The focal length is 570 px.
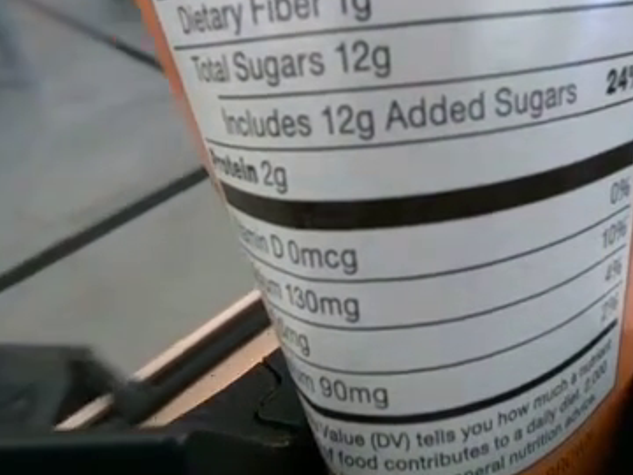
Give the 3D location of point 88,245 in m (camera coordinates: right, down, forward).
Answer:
(-0.726, 0.023, 1.998)

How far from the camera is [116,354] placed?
1.640m

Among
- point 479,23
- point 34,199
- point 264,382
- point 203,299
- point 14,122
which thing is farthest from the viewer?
point 14,122

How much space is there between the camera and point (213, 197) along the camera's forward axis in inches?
84.40

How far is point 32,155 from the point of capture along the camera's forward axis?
2.463 metres

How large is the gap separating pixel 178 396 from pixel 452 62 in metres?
0.475

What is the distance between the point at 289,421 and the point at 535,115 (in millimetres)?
43

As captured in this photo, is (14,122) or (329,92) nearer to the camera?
(329,92)

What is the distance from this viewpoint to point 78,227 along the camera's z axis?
2.090m

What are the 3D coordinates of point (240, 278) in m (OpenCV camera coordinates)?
(-0.224, 0.125, 1.815)

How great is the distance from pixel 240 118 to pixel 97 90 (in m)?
3.076

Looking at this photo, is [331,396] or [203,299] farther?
[203,299]

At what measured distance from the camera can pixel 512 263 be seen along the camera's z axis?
0.048 metres

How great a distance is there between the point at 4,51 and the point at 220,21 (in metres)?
3.296

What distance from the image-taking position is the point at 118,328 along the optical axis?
1711 millimetres

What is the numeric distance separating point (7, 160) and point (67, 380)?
226.3cm

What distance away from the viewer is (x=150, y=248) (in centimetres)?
195.5

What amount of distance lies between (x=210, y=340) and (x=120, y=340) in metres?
1.257

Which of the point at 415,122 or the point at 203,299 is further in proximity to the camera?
the point at 203,299

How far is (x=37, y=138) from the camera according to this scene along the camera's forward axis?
2571 millimetres

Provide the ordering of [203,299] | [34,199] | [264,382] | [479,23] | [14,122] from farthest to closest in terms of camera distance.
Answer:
[14,122]
[34,199]
[203,299]
[264,382]
[479,23]

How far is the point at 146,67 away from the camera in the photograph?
303.7 cm

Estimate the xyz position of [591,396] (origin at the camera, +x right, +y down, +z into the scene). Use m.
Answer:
(0.031, 0.018, 0.060)
